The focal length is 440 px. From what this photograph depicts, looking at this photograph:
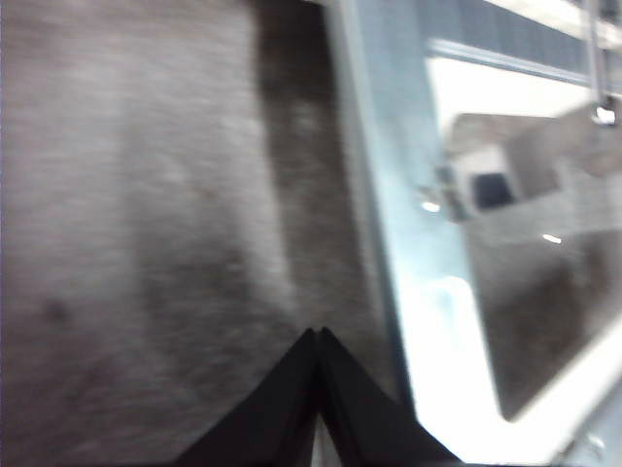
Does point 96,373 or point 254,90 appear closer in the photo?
point 96,373

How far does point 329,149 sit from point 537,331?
12.6cm

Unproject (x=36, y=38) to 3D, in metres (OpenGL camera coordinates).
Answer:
(-0.063, 0.044, -0.098)

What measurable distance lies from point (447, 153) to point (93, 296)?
13.2 cm

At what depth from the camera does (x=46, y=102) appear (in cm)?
9.8

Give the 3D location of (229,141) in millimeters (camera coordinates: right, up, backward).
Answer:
(-25, 27, -127)

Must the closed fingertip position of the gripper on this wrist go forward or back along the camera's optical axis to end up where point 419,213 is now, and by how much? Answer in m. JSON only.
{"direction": "forward", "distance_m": 0.021}

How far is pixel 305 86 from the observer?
0.149 metres

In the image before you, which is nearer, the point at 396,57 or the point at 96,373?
the point at 96,373

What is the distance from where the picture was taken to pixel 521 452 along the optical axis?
145 millimetres

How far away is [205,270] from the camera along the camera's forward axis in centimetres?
11.7

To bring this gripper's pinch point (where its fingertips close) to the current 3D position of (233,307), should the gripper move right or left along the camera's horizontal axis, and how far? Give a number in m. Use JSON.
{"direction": "left", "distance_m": 0.024}

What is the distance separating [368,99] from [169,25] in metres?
0.061

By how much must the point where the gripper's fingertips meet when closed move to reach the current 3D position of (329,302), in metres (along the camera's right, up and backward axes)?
(0.003, 0.007, -0.021)

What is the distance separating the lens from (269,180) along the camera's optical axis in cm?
13.4

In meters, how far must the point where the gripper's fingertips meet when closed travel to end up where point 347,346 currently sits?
0.024

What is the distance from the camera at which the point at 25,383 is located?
8.9 cm

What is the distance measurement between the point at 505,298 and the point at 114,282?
15.6 centimetres

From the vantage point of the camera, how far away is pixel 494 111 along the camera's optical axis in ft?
0.688

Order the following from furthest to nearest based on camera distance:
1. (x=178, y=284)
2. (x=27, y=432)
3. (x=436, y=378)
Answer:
1. (x=436, y=378)
2. (x=178, y=284)
3. (x=27, y=432)

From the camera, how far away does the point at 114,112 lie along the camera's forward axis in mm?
107

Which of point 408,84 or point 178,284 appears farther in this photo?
point 408,84

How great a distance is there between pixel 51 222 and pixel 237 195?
0.047m

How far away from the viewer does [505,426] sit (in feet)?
0.478

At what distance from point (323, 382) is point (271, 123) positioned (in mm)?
79

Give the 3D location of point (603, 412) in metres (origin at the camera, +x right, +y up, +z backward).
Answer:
(0.109, -0.068, -0.169)

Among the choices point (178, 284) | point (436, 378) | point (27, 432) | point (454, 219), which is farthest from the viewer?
point (454, 219)
